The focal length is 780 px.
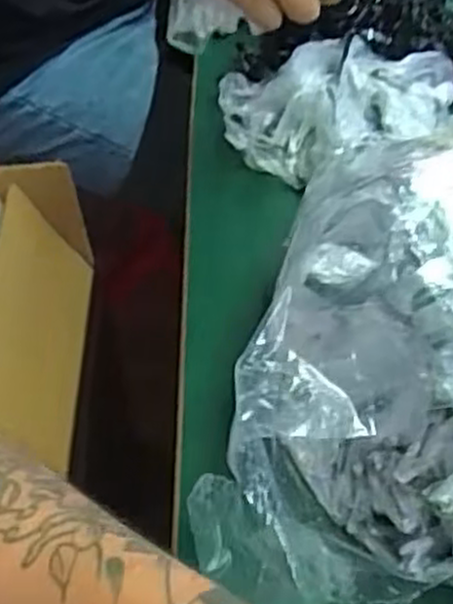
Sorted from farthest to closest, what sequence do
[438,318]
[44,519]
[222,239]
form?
[222,239], [438,318], [44,519]

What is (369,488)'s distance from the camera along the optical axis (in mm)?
426

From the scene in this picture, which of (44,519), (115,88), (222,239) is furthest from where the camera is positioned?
(115,88)

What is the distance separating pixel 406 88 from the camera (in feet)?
1.96

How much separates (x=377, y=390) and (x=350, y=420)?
5.6 cm

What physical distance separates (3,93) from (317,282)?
2.112ft

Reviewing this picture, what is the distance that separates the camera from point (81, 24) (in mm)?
912

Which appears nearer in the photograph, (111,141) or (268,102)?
(268,102)

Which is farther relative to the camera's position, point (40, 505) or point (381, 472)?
point (381, 472)

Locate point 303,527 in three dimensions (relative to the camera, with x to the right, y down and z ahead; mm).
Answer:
(42, 123, 419)

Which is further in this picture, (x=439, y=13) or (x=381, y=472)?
(x=439, y=13)

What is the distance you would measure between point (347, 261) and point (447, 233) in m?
0.05

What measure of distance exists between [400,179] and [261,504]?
0.587ft

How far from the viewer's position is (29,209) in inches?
34.97

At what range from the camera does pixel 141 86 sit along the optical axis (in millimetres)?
905

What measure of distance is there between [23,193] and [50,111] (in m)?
0.10

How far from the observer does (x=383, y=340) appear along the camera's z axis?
39.6 centimetres

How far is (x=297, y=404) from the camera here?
362mm

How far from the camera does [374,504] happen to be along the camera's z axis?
430 millimetres

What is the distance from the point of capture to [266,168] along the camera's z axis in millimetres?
619

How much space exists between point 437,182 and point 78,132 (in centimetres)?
58.7

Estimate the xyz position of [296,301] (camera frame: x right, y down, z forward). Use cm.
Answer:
(3.7, 0.0, 40.5)

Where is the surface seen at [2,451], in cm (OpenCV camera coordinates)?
(-9.5, 6.4, 33.8)
